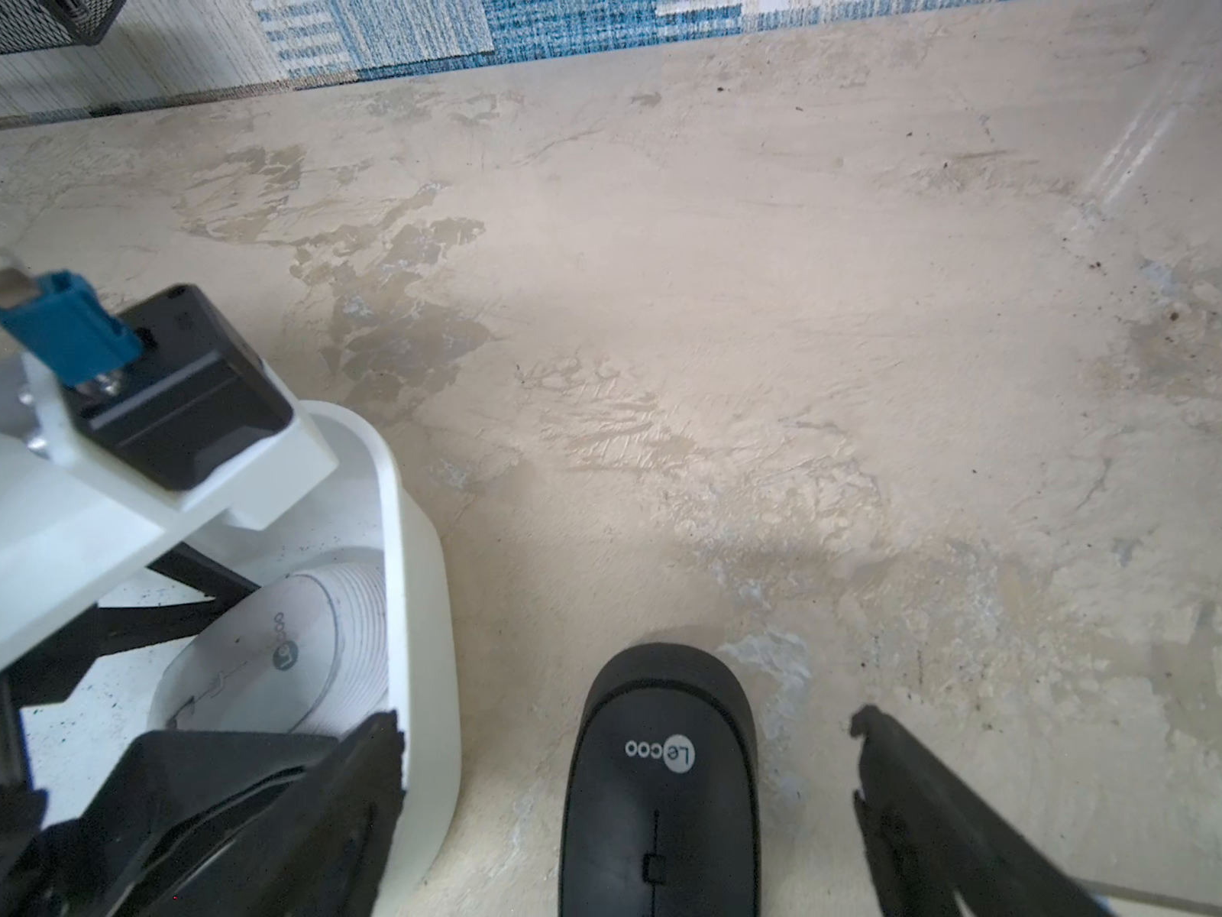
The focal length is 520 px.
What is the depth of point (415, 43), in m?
0.448
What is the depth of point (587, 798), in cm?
15.3
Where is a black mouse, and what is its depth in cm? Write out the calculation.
Pixel: (660, 835)
Edges: (568, 780), (754, 780)
Apparent span = 754 - 568 = 186 px
True span ≈ 5.6 cm
Depth = focal length * true span / apparent span = 520 * 5.6 / 186 = 15.7 cm
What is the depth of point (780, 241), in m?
0.287
